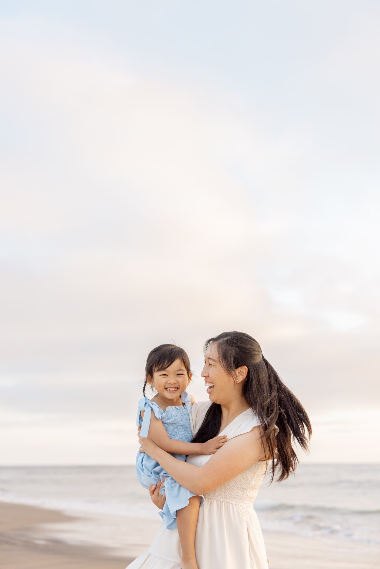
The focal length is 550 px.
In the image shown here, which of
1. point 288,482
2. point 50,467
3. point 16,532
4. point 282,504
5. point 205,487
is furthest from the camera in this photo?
point 50,467

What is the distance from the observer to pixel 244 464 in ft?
7.23

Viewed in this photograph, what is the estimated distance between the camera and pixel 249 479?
91.3 inches

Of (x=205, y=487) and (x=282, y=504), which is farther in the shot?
(x=282, y=504)

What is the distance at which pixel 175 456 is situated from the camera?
8.09 feet

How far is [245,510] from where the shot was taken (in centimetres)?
232

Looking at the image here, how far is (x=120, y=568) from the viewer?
686 centimetres

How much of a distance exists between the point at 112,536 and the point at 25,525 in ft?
7.06

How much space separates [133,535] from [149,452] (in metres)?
7.77

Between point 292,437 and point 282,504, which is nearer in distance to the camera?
point 292,437

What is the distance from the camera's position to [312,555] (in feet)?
25.5

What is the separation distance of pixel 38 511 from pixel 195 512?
11.6 m

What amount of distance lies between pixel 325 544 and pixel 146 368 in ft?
24.3

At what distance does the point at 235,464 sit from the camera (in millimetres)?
2172

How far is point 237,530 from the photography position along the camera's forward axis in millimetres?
2250

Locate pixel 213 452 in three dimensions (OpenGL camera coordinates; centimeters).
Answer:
(10, -70, -228)

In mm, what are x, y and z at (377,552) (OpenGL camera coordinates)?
(2817, -4029, -8188)

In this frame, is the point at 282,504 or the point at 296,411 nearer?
the point at 296,411

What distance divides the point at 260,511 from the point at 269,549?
195 inches

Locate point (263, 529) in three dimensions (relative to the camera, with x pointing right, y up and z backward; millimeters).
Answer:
(1424, -4718, -10500)

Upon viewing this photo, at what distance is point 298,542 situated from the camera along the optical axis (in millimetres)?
8969

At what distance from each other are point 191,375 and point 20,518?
32.1ft

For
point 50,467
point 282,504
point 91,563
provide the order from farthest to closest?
1. point 50,467
2. point 282,504
3. point 91,563
